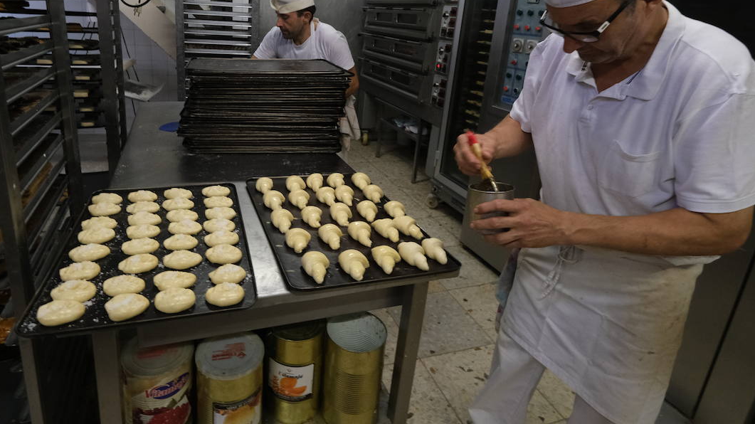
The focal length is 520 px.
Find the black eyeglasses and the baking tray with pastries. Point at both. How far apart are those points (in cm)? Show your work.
Black eyeglasses: pixel (588, 33), depth: about 93.4 cm
Baking tray with pastries: pixel (148, 262), depth: about 94.3 cm
Difference across the image: about 89.3 cm
Depth difference = 94.3 - 93.4 = 0.9 cm
Total distance = sqrt(difference across the image^2 + depth difference^2) = sqrt(89.3^2 + 0.9^2) = 89.3 cm
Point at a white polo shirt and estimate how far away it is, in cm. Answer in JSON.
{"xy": [652, 128], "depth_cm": 95.8}
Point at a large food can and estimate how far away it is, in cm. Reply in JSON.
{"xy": [354, 372], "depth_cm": 106.0}
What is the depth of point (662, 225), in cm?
91.5
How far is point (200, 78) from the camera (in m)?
1.393
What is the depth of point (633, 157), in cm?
97.5
